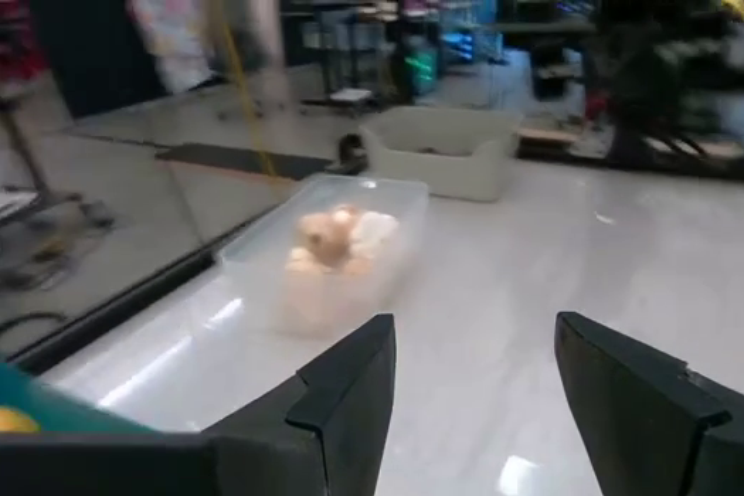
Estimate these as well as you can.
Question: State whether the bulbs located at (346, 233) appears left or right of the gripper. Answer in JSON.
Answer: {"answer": "left"}

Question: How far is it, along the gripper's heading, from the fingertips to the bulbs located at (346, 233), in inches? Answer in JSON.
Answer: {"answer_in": 12.9}

